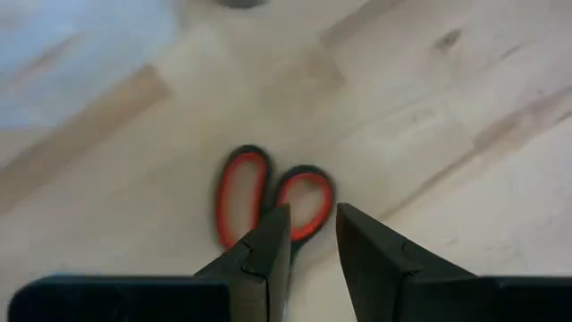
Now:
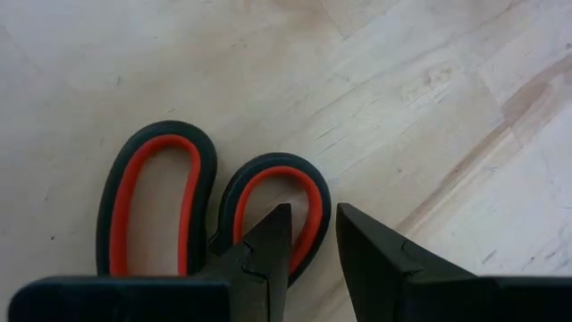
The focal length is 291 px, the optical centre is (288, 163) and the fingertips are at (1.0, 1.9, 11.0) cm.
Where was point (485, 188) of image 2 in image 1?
[454, 195]
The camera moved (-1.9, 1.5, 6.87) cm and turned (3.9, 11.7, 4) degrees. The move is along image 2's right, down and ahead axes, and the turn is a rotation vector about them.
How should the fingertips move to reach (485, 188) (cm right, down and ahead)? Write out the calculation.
Same point in image 1: (454, 195)
Lens distortion: small
Without the rotation = (454, 195) rotated by (-3.9, -11.7, -4) degrees = (386, 203)
Parallax in x = 386 - 485 = -99 px
Pixels from centre = 386 - 288 = 98 px
Depth = (focal length * move right - pixels from centre * move ahead) / parallax = (291 * (-1.9) - 98 * 6.87) / (-99) = (-552.9 - 673.26) / (-99) = -1226.16 / (-99) = 12.4 cm
Right of the camera = (x - centre x) * depth / focal length = (485 - 288) * 12.4 / 291 = 8.4 cm
Down from the camera = (y - centre y) * depth / focal length = (188 - 163) * 12.4 / 291 = 1.1 cm
Offset = (right, down, depth) - fingertips = (8.4, 1.1, 12.4) - (1.0, 1.9, 11.0) = (7.4, -0.8, 1.4) cm
If I closed now, would that point be between the fingertips? no
